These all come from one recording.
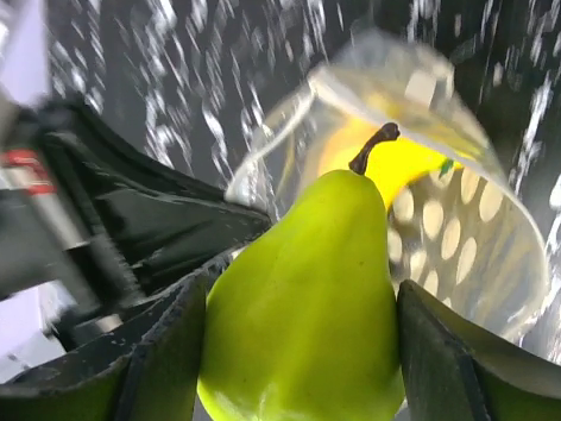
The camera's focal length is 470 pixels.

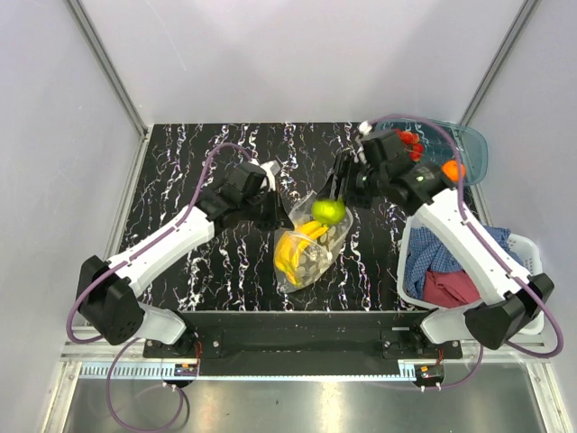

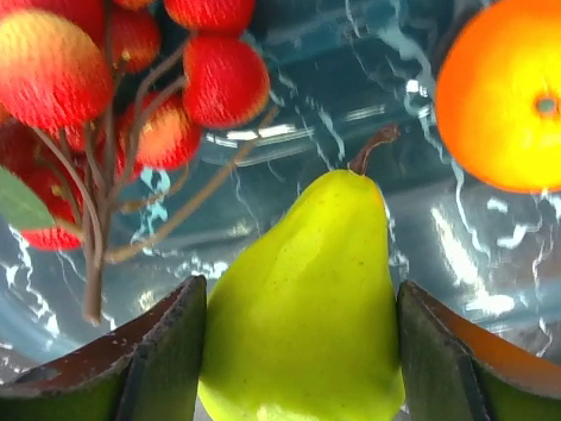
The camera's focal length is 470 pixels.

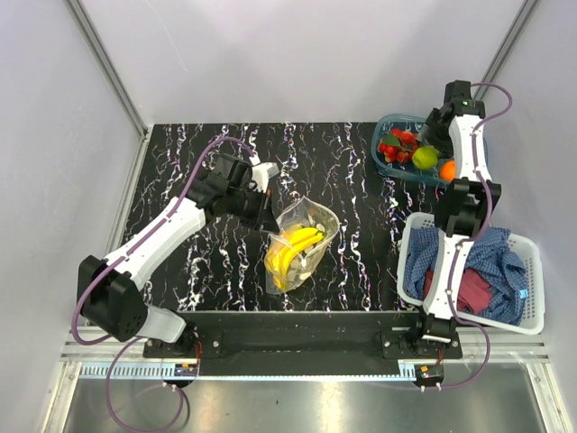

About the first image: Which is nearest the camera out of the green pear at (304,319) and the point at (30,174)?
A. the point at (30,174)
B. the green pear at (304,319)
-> B. the green pear at (304,319)
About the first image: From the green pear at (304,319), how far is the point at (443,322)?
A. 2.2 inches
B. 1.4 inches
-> B. 1.4 inches
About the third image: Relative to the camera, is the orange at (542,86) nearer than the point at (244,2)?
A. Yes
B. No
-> A. Yes
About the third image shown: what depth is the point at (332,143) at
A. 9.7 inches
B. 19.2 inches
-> A. 9.7 inches
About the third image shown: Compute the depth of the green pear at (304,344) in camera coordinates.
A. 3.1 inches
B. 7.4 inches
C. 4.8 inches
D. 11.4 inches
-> C. 4.8 inches
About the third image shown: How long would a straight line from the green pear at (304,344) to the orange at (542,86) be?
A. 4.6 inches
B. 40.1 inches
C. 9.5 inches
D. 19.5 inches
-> A. 4.6 inches
